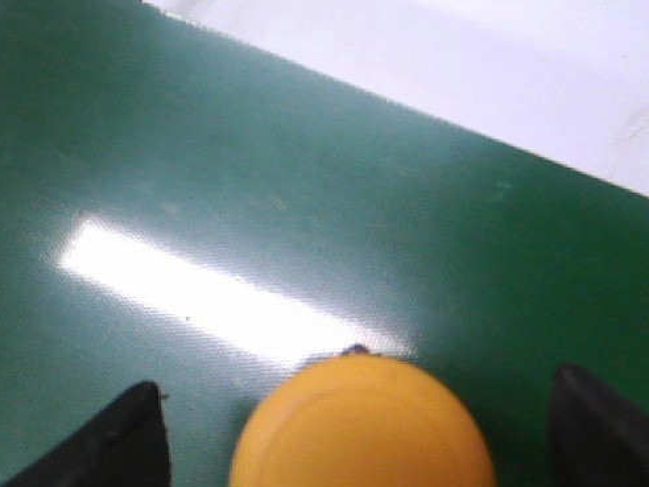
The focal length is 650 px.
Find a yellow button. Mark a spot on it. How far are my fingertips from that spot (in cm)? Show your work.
Where the fingertips would meet: at (367, 425), depth ~ 11.7 cm
Yellow button: at (364, 477), depth ~ 11.5 cm
Ahead = object depth - fingertip depth = 11.5 - 11.7 = -0.2 cm
Right of the fingertips ~ -0.1 cm
Down from the fingertips ~ 0.9 cm
Total distance = sqrt(ahead**2 + right**2 + down**2) = sqrt((-0.2)**2 + (-0.1)**2 + 0.9**2) = 0.9 cm
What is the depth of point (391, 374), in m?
0.122
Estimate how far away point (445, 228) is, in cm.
17.4
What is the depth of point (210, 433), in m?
0.165
